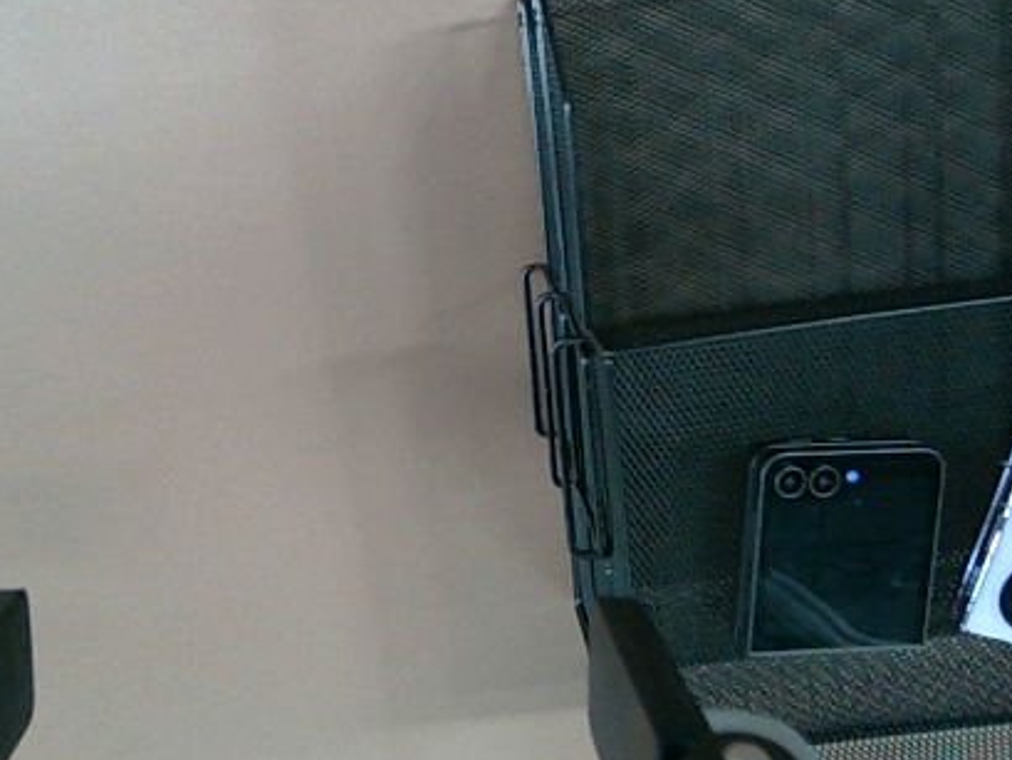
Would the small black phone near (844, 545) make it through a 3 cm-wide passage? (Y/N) N.
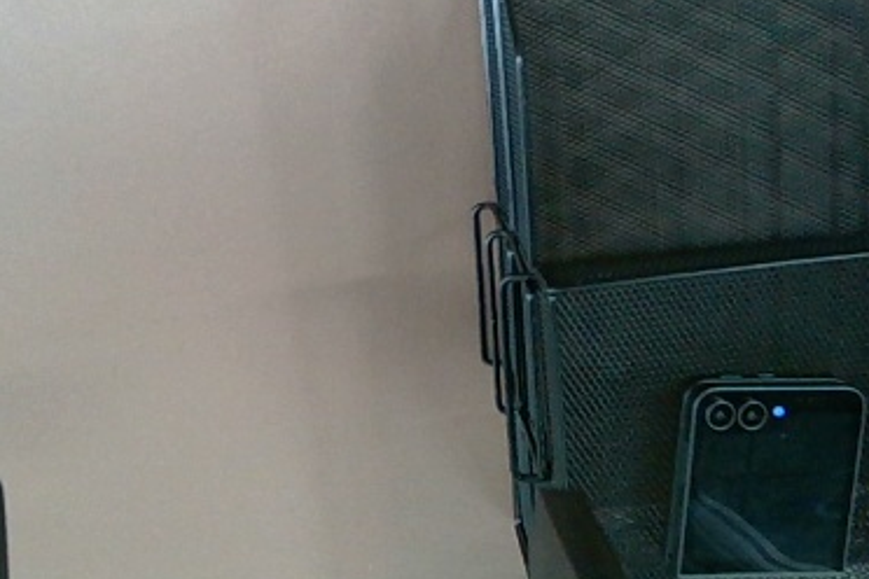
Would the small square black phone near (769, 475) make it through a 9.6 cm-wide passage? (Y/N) Y.
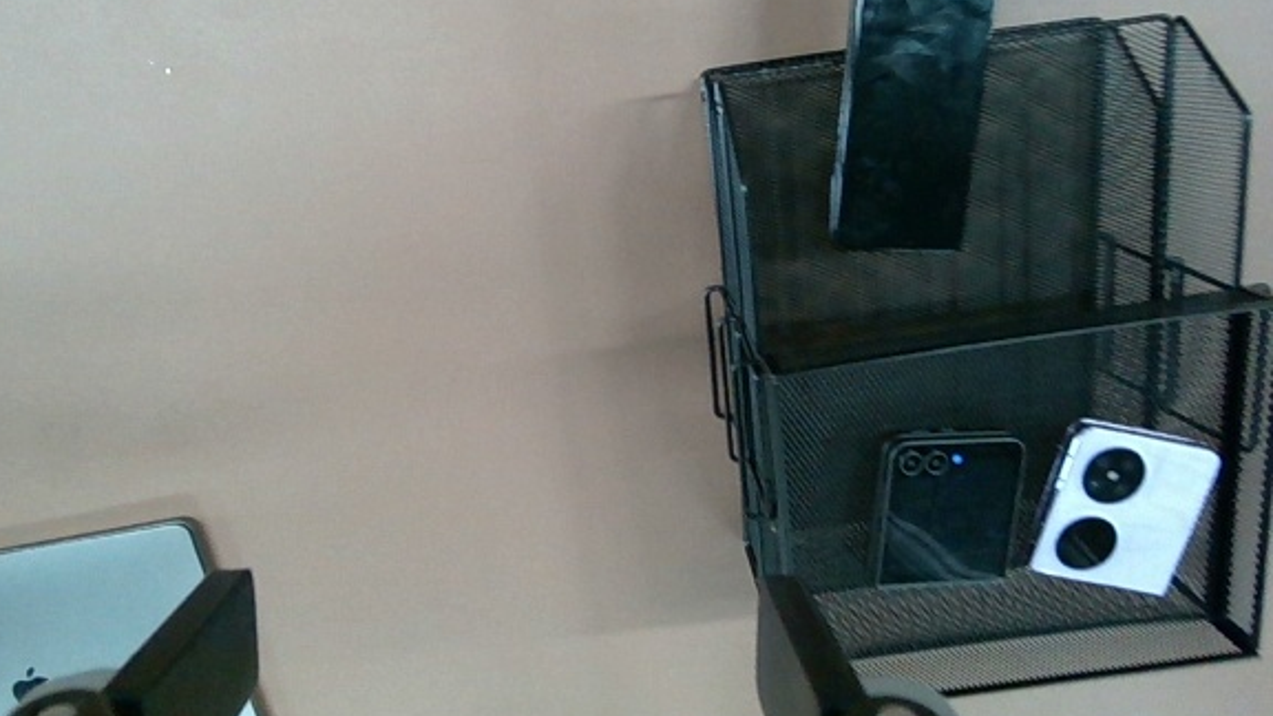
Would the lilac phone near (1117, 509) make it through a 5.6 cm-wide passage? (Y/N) N.
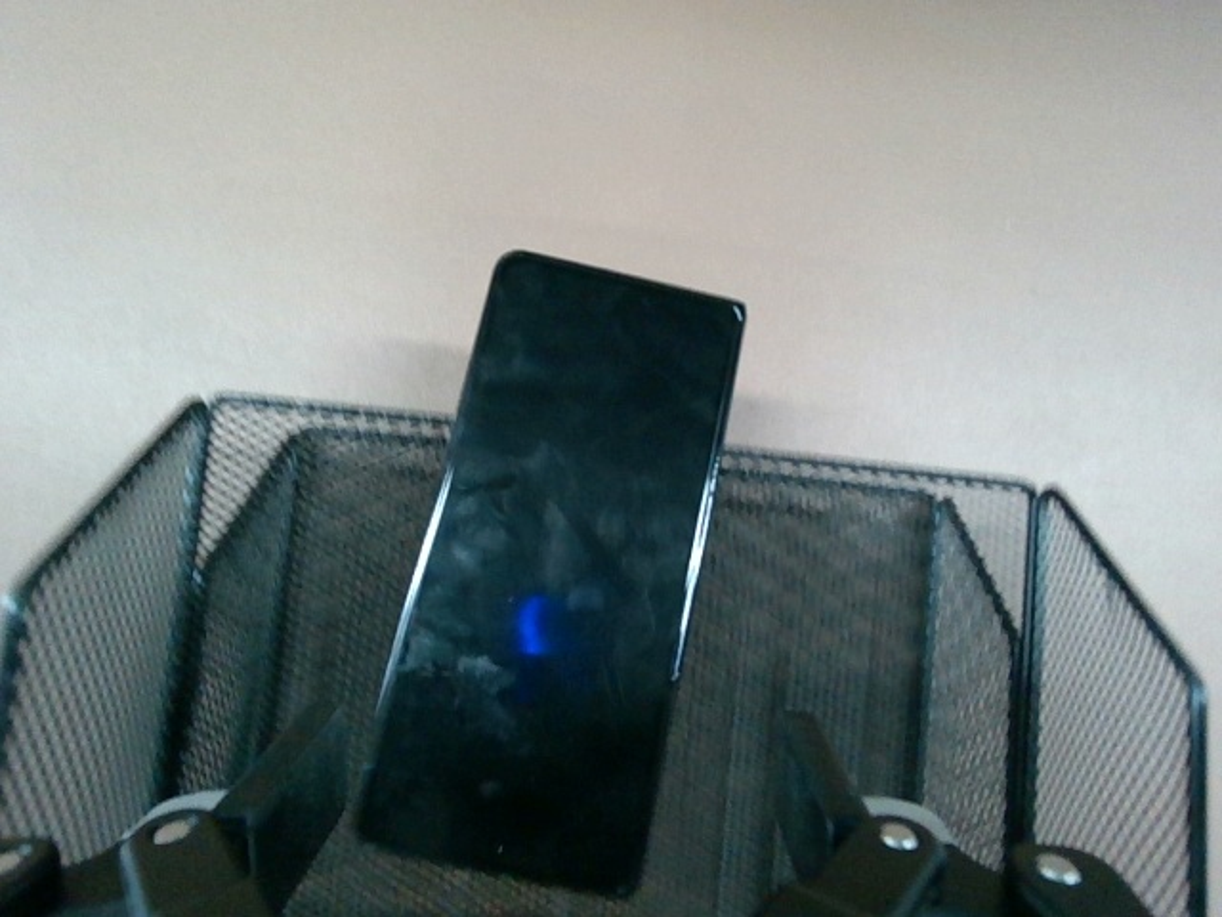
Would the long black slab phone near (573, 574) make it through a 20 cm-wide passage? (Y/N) Y.
